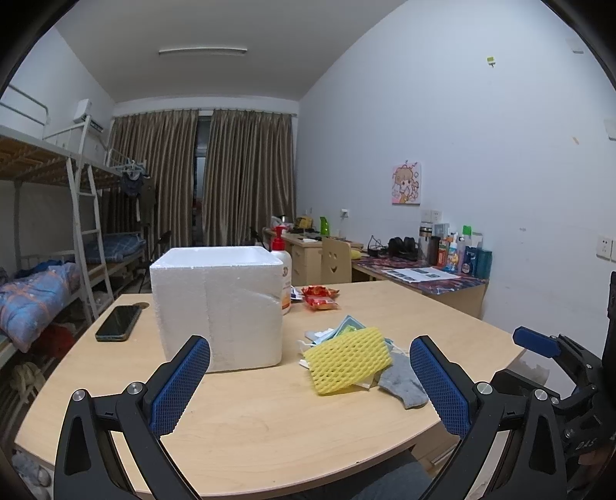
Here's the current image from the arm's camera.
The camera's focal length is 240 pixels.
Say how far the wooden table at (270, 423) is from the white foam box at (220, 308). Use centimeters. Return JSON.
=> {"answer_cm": 15.5}
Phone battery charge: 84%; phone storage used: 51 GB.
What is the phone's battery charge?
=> 84%
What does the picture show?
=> A dorm-like room with bunk beds, desks and curtains, seen past gripper jaws over a wooden table holding a foam box, a phone and other small items.
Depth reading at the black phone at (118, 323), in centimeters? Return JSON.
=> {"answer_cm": 36.8}
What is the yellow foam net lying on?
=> It is lying on some packets and a grey cloth on the table.
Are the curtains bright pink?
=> No, the curtains are brown.
